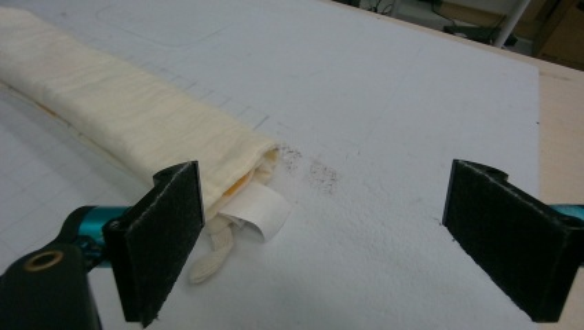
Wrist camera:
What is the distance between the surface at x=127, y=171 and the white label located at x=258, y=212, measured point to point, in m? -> ~0.089 m
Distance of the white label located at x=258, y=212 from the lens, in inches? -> It's roughly 6.7 in from the lens.
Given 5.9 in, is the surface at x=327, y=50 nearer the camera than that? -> no
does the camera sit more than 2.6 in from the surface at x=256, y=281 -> yes
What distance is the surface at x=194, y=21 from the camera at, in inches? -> Its depth is about 13.9 in.
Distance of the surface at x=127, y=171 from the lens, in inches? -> Approximately 7.4 in.
